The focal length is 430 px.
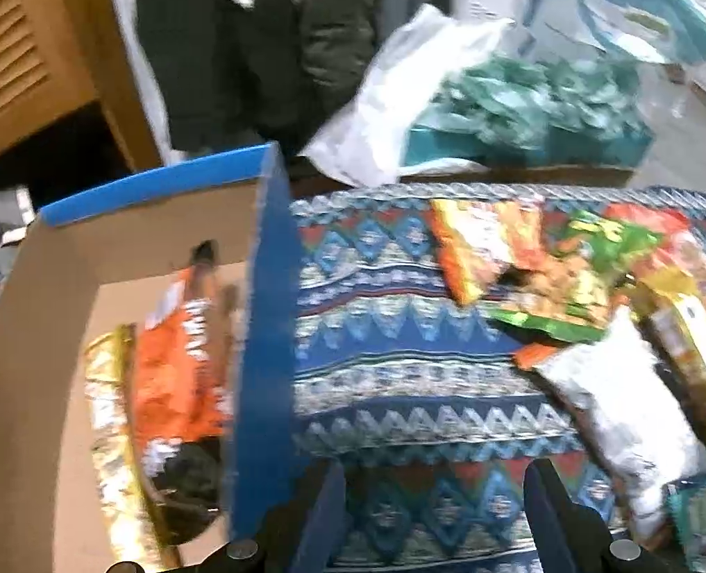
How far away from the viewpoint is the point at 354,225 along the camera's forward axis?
0.345 metres

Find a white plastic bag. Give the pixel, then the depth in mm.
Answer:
(384, 112), 461 mm

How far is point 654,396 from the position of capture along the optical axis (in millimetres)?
192

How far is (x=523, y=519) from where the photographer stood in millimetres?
208

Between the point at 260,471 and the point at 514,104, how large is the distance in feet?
1.311

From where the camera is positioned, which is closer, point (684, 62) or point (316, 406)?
point (316, 406)

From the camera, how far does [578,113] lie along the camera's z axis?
15.84 inches

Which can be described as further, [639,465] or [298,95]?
[298,95]

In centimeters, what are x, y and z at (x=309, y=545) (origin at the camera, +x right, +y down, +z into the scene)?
(-1.1, 5.3, 7.7)

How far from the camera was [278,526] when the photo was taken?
79 millimetres

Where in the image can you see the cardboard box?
(27, 390)

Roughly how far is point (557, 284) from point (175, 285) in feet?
0.804

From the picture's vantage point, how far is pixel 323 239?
14.03 inches

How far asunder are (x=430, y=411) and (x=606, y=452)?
113 millimetres

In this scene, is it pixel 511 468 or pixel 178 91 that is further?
pixel 178 91

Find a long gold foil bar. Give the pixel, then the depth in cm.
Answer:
(110, 431), 25.2 cm

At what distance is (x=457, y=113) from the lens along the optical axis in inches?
17.02

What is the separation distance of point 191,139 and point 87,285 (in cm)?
25.4

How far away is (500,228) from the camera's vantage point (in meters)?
0.278

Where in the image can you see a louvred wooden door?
(6,50)

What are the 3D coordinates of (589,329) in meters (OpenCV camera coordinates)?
(0.140, 0.023, 0.224)
